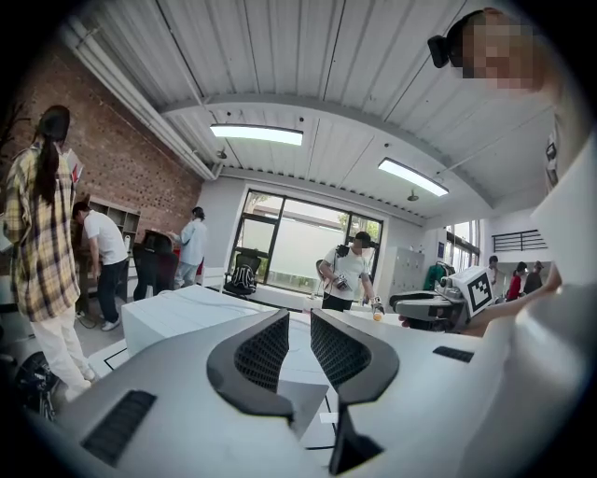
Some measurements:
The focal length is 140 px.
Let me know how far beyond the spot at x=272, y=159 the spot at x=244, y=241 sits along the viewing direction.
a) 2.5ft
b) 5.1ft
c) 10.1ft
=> a)
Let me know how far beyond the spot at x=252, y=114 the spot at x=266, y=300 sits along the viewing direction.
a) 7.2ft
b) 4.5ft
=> b)
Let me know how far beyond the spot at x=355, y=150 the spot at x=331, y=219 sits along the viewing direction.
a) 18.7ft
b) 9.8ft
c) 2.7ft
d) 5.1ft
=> d)
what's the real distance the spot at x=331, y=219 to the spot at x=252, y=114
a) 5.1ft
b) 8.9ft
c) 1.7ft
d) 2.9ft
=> b)
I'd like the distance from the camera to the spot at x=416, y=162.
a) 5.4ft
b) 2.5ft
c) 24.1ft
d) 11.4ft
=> a)
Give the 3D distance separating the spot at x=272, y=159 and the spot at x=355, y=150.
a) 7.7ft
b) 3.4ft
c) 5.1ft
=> c)
